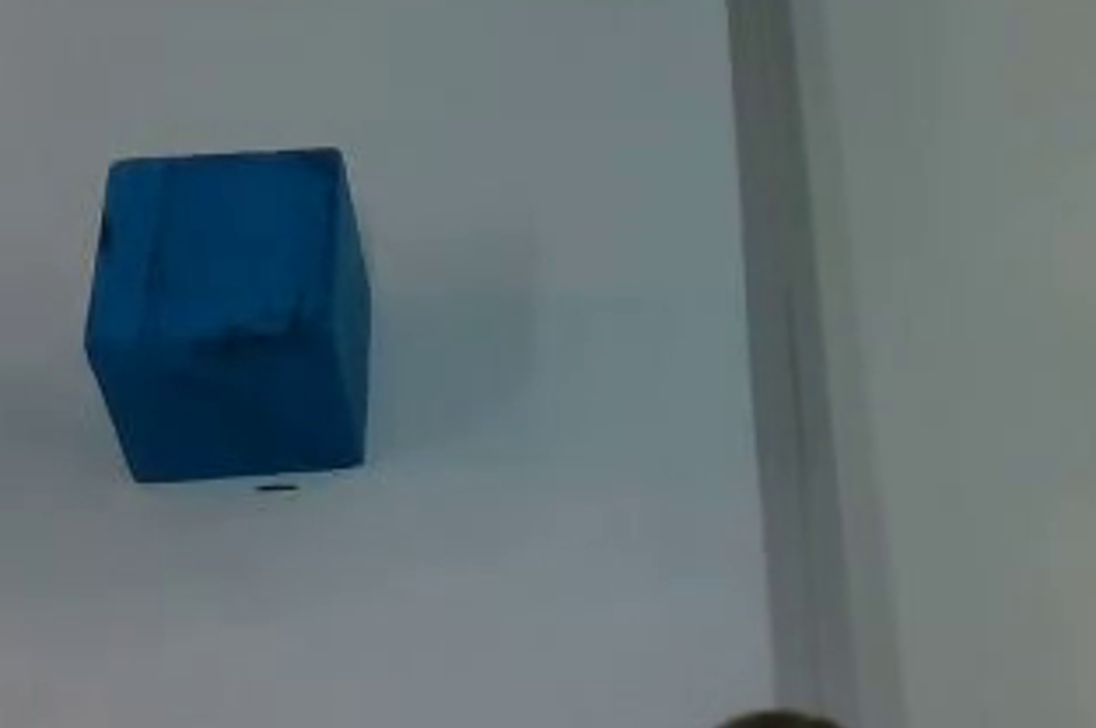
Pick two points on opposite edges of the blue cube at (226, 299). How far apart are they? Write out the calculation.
Actual size ≈ 6.7 cm
Edge pixels: (219, 157), (235, 478)
Size in pixels = √((235 − 219)² + (478 − 157)²) = 321 px
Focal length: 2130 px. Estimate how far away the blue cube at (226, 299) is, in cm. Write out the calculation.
Depth = focal length × actual size / size in pixels = 2130 × 6.7 / 321 = 44.5 cm
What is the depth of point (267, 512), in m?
0.450
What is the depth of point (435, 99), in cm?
52.8
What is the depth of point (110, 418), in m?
0.465
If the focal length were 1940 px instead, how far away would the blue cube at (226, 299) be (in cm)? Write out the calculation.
Depth = focal length × actual size / size in pixels = 1940 × 6.7 / 321 = 40.5 cm
